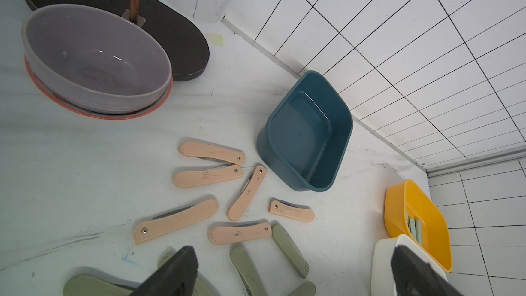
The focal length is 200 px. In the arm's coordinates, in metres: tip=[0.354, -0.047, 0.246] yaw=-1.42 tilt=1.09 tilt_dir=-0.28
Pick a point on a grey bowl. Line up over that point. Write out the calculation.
Grey bowl: pixel (94, 57)
Spot straight below the gripper: (177, 251)
Gap right in the picture ≈ -0.140 m
Gap up in the picture ≈ 0.189 m
Picture right, in the arm's axes = (cos(yaw), sin(yaw)) = (cos(-1.42), sin(-1.42)) = (0.150, -0.989)
Picture up, in the arm's axes = (-sin(yaw), cos(yaw)) = (0.989, 0.150)
Move = gap right × picture right + gap up × picture up = -0.140 × (0.150, -0.989) + 0.189 × (0.989, 0.150) = (0.166, 0.167) m
Target = tip + move = (0.354, -0.047) + (0.166, 0.167) = (0.520, 0.120) m
Distance to move = √(0.166² + 0.167²) = 0.235 m
Lined up before moving (within 0.02 m)? 0.235 ≥ 0.02, so no
